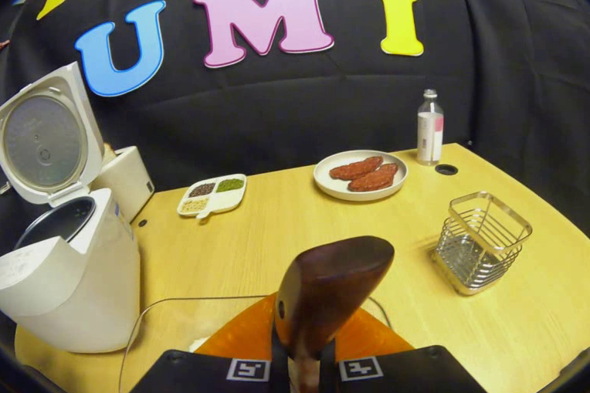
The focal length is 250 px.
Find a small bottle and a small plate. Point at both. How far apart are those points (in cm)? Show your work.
Small bottle: pixel (428, 114), depth ≈ 49.6 cm
Small plate: pixel (349, 158), depth ≈ 61.7 cm
Difference across the image ≈ 20.3 cm
Depth difference = 61.7 - 49.6 = 12.1 cm
Straight-line distance = √(difference across the image² + depth difference²) = √(20.3² + 12.1²) = 23.6 cm
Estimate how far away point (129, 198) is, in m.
0.503
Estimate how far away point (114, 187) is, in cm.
44.7
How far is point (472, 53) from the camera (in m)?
0.672
